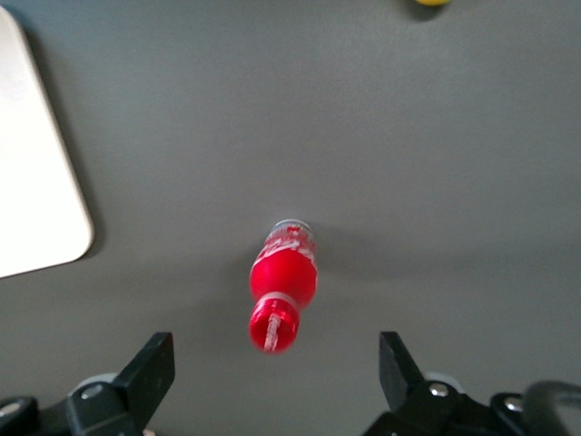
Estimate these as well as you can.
> Taking 300 millimetres as the threshold, is the bottle at pixel (284, 277) beyond it from the camera?
no
> Which of these is closer to the viewer: the surface at (249, 362) or the surface at (180, 67)?
surface at (180, 67)
> What distance is the surface at (81, 298) from the camera at? Use millimetres. Leave out the unit.
379
> Which is closest to the camera between the surface at (300, 290) and the surface at (168, 188)?
surface at (300, 290)
> For the log: distance between the bottle at pixel (284, 277) and the tray at pixel (41, 191)? Use millimetres. Leave out the unit.
292
> How far do you reckon the surface at (81, 298) is from the surface at (180, 67)? Use millimetres. Leave out the unit.
267
> What's the depth of the tray at pixel (41, 191) in this frame? Use millimetres. Leave out the unit.
355
> How far does the surface at (436, 246) sit from the surface at (249, 362)? Use millimetres. Leave out the unit.
238
